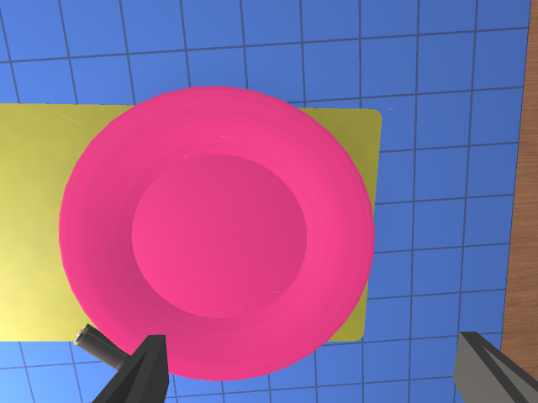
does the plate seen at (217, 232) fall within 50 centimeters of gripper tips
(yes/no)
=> Yes
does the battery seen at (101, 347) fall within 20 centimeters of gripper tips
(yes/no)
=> No
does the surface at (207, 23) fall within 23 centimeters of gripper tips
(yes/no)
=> No
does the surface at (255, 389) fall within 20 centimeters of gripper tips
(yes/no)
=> No
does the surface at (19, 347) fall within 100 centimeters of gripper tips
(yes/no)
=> Yes
